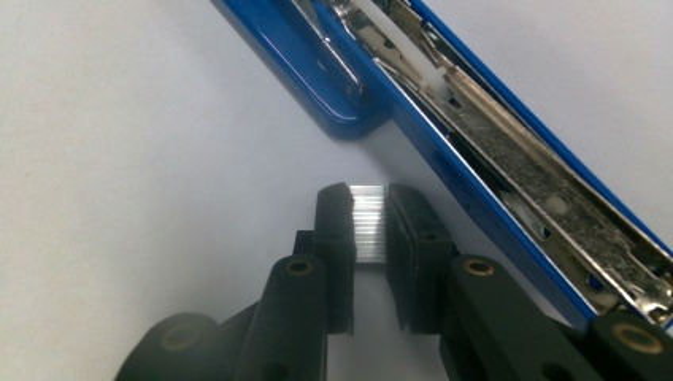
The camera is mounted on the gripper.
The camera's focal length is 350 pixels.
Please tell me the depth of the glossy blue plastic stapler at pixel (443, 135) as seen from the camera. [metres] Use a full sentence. In camera coordinates, the glossy blue plastic stapler at pixel (443, 135) has a depth of 0.087 metres.
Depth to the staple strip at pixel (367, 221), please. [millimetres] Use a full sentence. In this image, the depth of the staple strip at pixel (367, 221) is roughly 93 millimetres.
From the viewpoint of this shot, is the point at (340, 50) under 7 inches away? Yes.
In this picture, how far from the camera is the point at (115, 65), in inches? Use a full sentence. The point at (115, 65) lies at roughly 5.1 inches from the camera.
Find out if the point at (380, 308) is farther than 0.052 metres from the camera Yes.
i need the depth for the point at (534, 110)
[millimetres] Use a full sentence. In camera coordinates, the point at (534, 110) has a depth of 121 millimetres.
